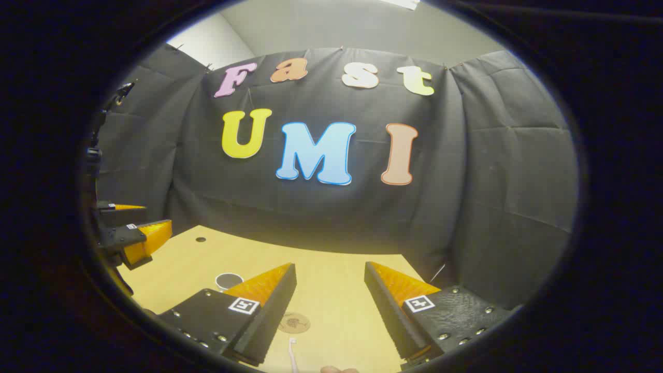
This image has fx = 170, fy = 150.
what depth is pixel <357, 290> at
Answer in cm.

34.8 cm

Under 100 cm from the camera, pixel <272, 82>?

yes

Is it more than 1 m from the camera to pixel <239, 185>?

no

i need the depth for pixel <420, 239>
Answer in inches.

23.5 in

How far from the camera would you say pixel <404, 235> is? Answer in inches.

23.5 in

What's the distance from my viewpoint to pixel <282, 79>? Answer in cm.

51.4 cm

